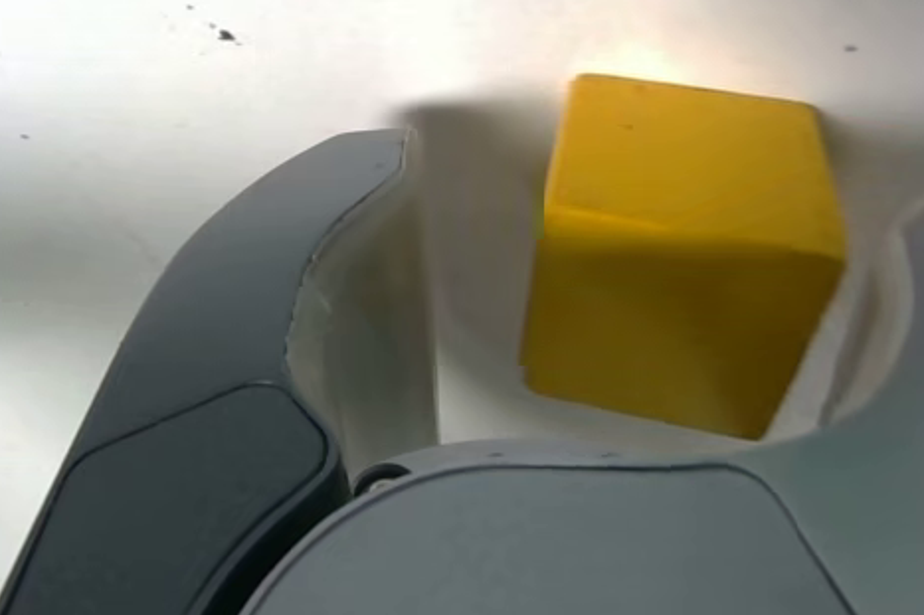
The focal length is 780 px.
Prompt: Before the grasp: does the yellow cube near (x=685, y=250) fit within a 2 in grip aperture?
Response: yes

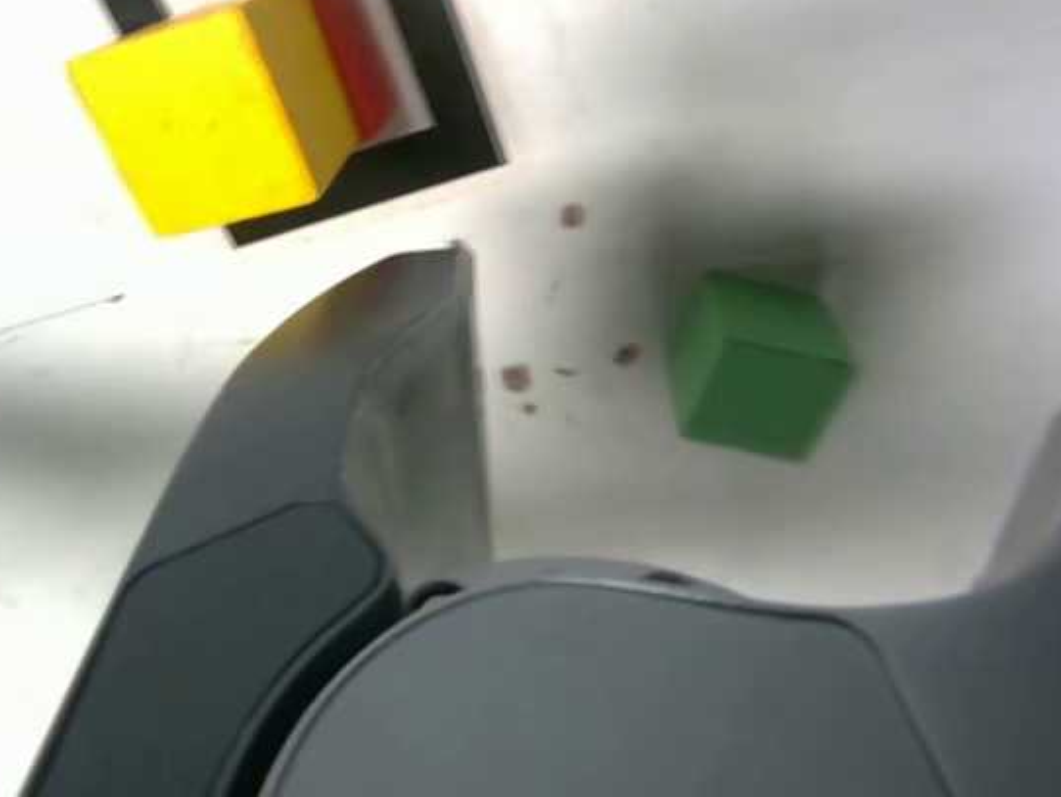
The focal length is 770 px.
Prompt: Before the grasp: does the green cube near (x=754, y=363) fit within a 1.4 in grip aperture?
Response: no

